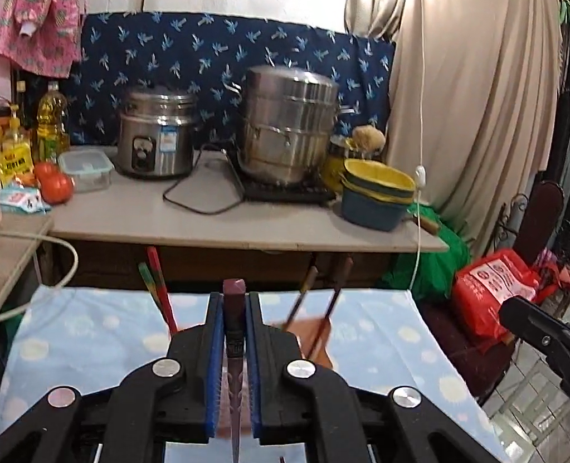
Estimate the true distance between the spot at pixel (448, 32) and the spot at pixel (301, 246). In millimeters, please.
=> 985 mm or so.
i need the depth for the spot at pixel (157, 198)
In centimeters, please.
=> About 86.2 cm from the camera.
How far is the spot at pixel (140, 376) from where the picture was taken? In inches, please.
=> Approximately 2.8 in.
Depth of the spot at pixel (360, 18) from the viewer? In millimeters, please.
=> 1156 mm.
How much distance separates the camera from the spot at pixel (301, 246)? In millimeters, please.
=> 808 mm, roughly.
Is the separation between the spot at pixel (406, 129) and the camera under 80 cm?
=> nope
